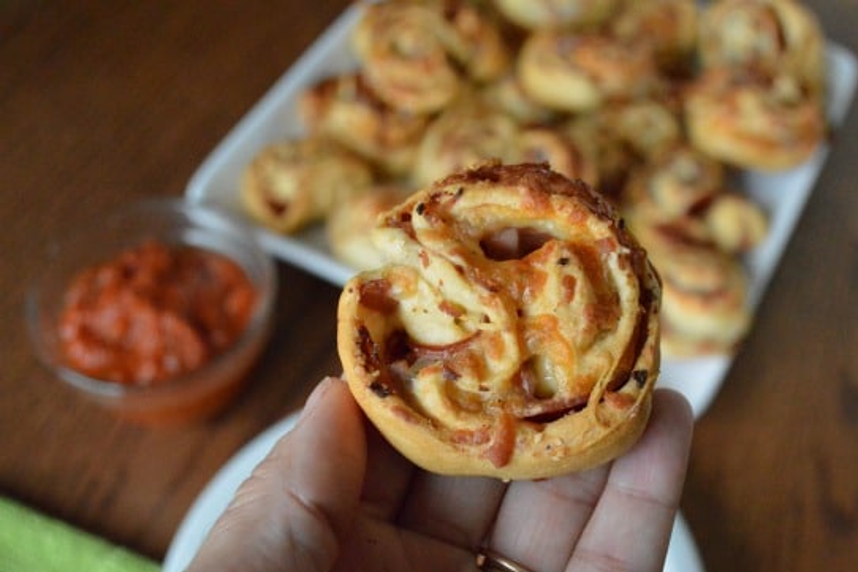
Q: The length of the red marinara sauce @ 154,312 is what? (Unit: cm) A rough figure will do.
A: 7
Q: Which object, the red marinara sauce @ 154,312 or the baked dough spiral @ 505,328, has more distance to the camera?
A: red marinara sauce
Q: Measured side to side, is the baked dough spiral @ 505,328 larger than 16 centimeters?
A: no
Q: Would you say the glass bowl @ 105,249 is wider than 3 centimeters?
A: yes
